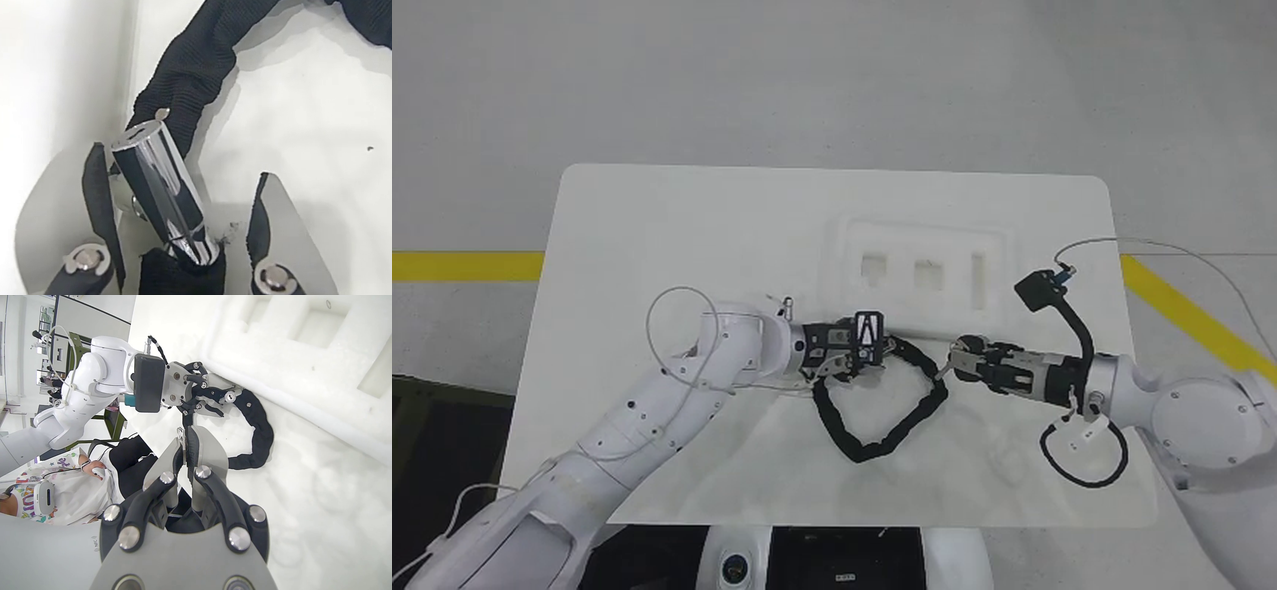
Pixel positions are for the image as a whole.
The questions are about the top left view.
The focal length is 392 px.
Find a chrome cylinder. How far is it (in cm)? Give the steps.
Position in the image: (159, 196)
Edge pixels: (137, 125), (187, 259)
Size in pixels = √((187 - 137)² + (259 - 125)²) = 143 px
Real size ≈ 4.5 cm
Depth = focal length · real size / size in pixels = 392 · 4.5 / 143 = 12.3 cm
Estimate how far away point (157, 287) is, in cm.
11.5
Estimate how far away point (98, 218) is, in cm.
10.3
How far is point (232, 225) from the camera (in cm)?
14.6
